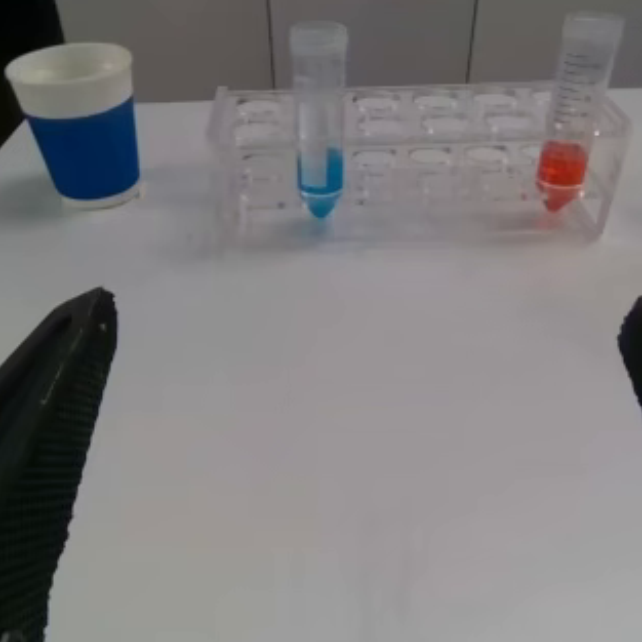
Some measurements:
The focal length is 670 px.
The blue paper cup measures 6.4 cm across.
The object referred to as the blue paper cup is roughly 10.8 cm long.
